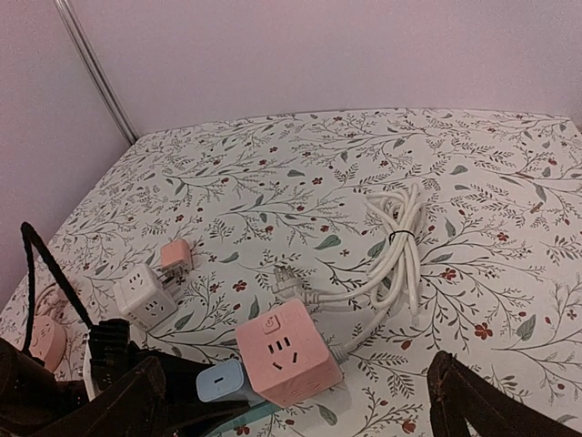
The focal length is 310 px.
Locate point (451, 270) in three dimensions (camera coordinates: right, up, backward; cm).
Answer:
(17.5, -5.9, -30.6)

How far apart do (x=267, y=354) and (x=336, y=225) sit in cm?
22.4

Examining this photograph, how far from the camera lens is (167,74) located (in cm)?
67.2

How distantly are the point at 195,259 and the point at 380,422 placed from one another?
316 mm

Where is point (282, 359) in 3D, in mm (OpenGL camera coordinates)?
(-7, -99, -201)

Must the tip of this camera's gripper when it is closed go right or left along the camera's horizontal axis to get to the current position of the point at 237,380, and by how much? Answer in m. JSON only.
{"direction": "left", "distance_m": 0.041}

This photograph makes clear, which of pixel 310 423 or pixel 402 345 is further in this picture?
pixel 402 345

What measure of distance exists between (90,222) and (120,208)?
3.43 inches

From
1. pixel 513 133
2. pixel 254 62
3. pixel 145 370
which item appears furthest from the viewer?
pixel 254 62

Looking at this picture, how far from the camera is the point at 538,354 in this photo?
21.1 cm

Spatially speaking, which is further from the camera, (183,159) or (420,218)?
(183,159)

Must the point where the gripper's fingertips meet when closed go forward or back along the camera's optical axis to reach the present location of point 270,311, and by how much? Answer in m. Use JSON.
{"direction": "forward", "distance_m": 0.138}

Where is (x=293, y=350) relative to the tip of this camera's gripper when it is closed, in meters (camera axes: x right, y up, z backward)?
(0.000, -0.041, -0.110)

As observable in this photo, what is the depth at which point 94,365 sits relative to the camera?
0.453ft

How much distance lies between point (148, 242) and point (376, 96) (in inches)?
19.78

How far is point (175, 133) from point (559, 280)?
2.799ft

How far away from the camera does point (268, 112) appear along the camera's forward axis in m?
0.681

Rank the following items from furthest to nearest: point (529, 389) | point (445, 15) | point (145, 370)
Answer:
point (445, 15) → point (529, 389) → point (145, 370)

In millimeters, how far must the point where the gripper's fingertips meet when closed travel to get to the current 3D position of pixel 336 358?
204

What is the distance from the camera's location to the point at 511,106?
0.472 m

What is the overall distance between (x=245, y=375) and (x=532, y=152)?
513 mm

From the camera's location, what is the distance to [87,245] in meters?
0.524

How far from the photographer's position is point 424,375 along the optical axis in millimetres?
240

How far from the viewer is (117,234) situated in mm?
517

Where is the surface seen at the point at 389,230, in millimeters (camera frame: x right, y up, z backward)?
(115, -17, -354)

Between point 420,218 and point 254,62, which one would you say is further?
point 254,62

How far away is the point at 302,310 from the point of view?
22.4cm
